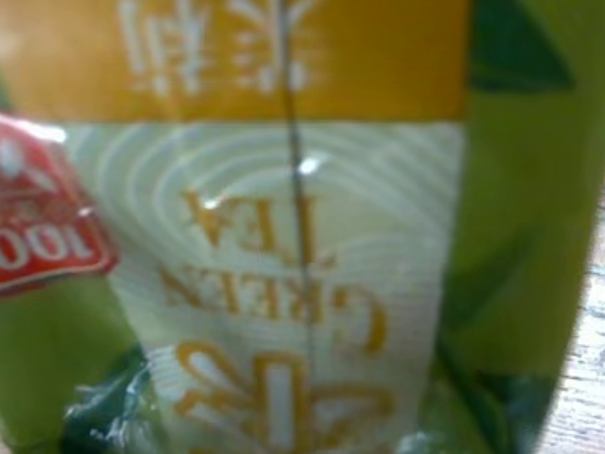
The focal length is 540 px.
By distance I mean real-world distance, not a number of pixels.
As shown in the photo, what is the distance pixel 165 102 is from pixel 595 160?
63 millimetres

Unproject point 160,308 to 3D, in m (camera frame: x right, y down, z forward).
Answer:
(-0.019, 0.011, 0.073)

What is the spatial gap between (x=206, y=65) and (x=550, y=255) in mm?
63

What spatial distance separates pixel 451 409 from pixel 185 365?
0.036 m

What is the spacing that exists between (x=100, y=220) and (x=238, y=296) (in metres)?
0.022

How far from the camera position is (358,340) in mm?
71

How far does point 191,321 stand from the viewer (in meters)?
0.072

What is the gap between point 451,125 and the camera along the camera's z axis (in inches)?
2.83

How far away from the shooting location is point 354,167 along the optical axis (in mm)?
70

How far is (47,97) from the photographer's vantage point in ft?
0.228

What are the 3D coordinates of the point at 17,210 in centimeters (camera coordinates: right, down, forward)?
(-4.0, -0.2, 7.6)

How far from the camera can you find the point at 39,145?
7.2 centimetres

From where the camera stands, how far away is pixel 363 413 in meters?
0.070

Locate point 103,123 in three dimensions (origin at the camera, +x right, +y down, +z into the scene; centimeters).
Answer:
(-2.5, -1.3, 6.9)

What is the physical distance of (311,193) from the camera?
0.228ft

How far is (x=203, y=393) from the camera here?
0.071 metres
